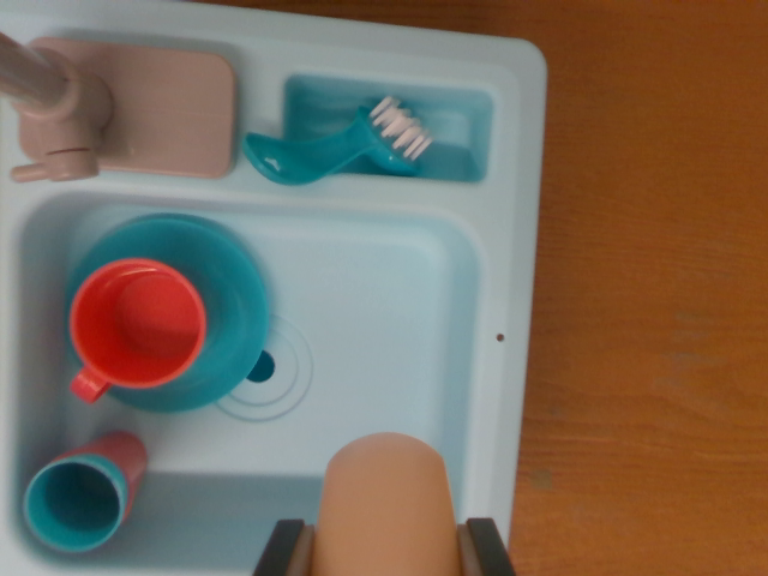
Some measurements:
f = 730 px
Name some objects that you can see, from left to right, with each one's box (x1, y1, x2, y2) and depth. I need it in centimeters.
- light blue toy sink: [0, 0, 545, 576], 39.0 cm
- red cup: [23, 432, 148, 552], 35.2 cm
- red cup: [70, 258, 206, 403], 37.3 cm
- teal brush: [244, 96, 432, 185], 32.7 cm

